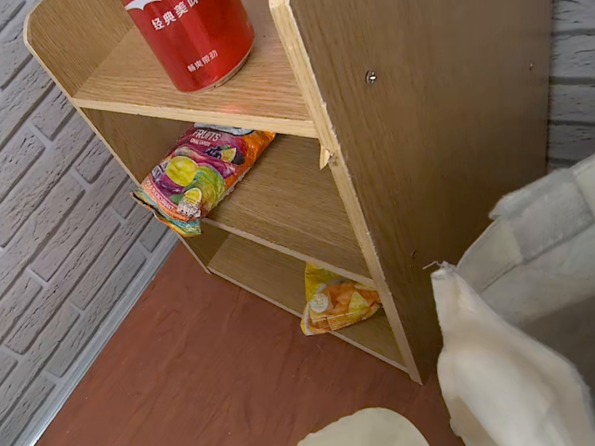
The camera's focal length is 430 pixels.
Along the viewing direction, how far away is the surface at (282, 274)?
approx. 58.6cm
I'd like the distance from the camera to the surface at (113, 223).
approx. 68.7cm
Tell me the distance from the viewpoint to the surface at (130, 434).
approx. 52.4cm
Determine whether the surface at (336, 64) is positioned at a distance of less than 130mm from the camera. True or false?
false
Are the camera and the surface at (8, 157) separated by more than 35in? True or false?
false
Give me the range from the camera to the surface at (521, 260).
approx. 27.4cm
